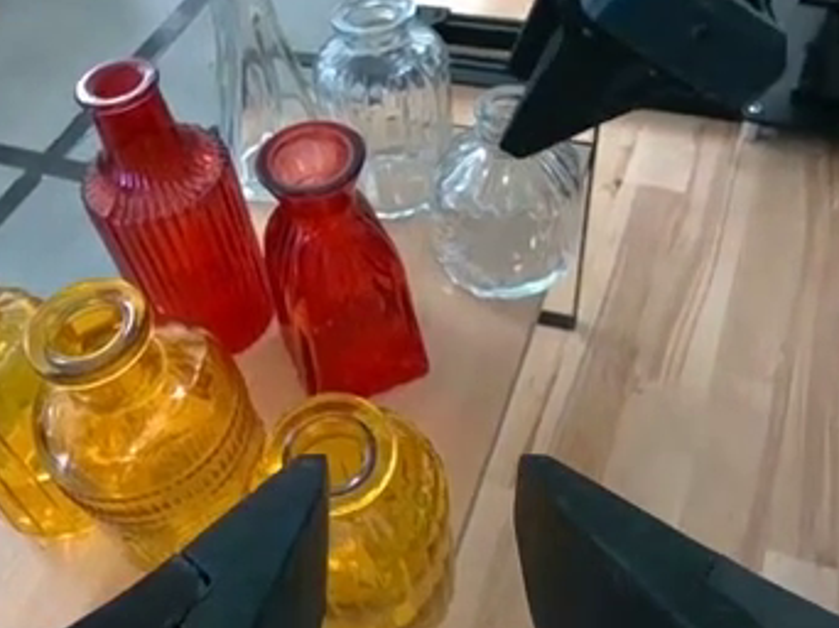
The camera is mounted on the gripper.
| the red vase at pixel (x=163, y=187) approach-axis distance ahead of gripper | 0.196 metres |
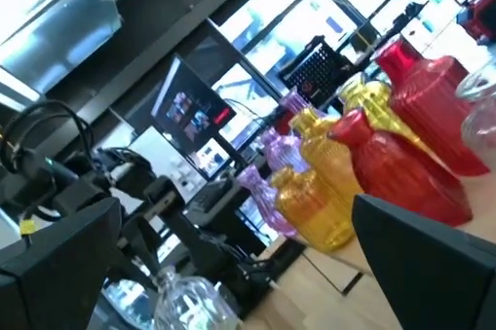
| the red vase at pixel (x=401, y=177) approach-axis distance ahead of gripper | 0.123 metres |
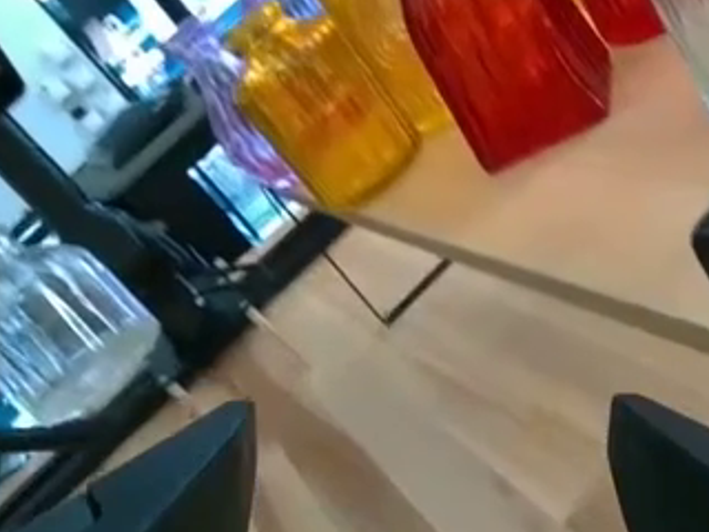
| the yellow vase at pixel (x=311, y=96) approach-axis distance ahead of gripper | 0.241 metres |
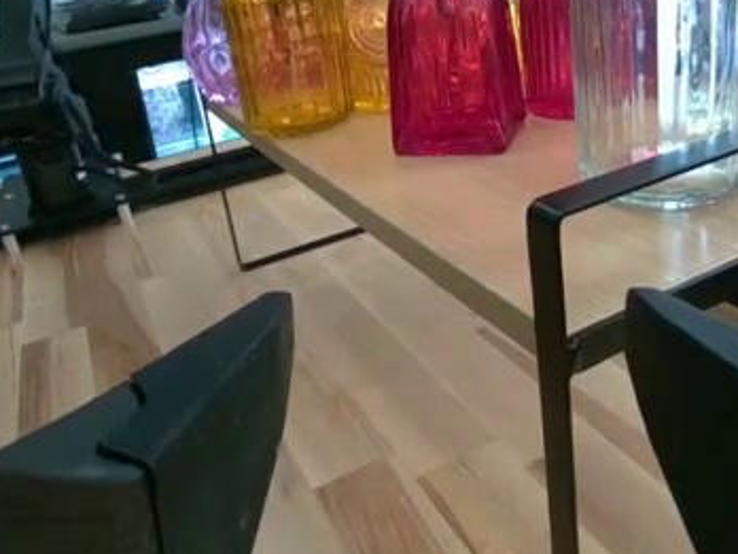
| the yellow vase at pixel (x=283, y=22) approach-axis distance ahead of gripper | 0.259 metres |
